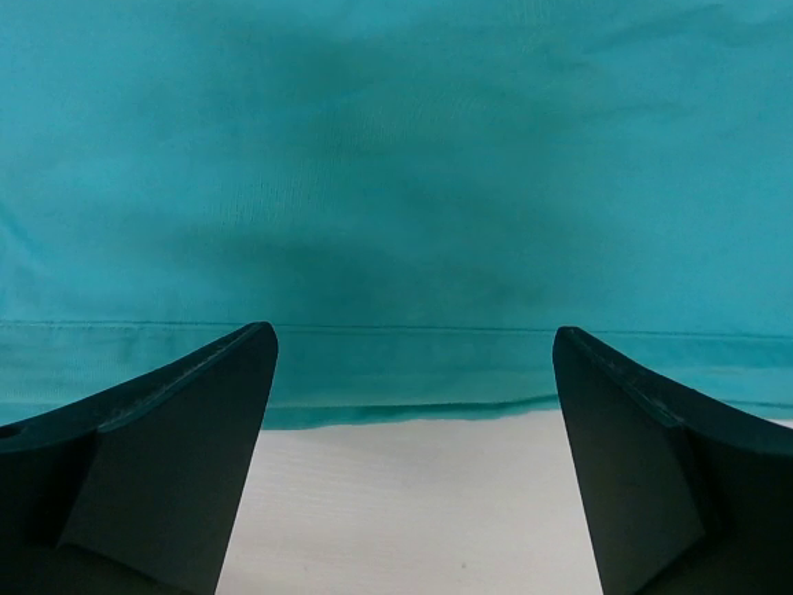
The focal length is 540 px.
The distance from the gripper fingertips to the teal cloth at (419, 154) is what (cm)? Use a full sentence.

The teal cloth sits 6.6 cm from the gripper's fingertips.

